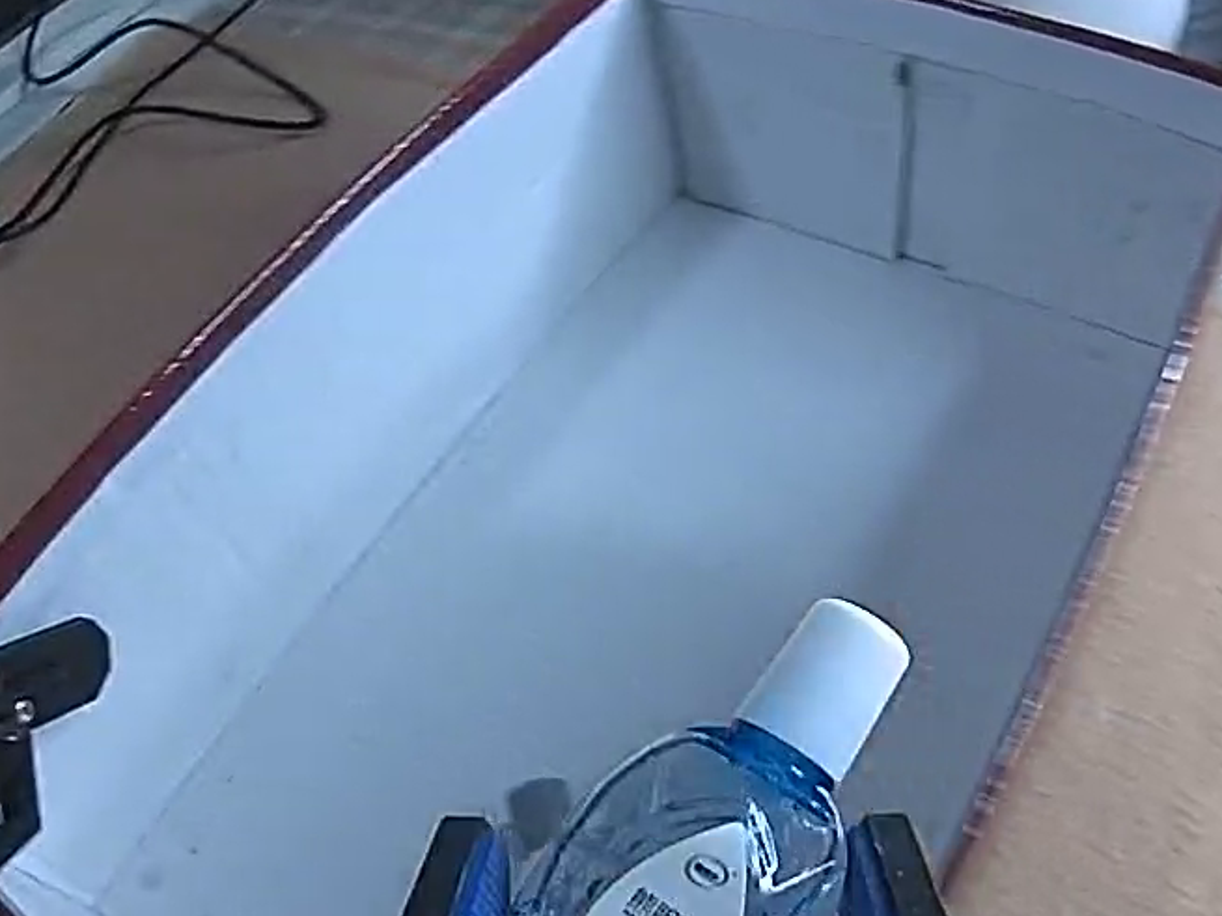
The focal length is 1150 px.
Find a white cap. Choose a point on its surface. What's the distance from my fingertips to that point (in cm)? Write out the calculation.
Where the fingertips would meet: at (679, 867), depth: about 12.9 cm
White cap: at (834, 674), depth: about 12.9 cm
Forward = object depth - fingertip depth = 12.9 - 12.9 = 0.0 cm
Right of the fingertips: about 1.8 cm
Down from the fingertips: about -2.2 cm
Straight-line distance = sqrt(forward^2 + right^2 + down^2) = sqrt(0.0^2 + 1.8^2 + (-2.2)^2) = 2.8 cm
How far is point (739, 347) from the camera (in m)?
0.348
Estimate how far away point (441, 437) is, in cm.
32.8
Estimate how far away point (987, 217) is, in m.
0.332
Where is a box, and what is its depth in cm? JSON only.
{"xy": [773, 286], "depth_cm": 36.2}
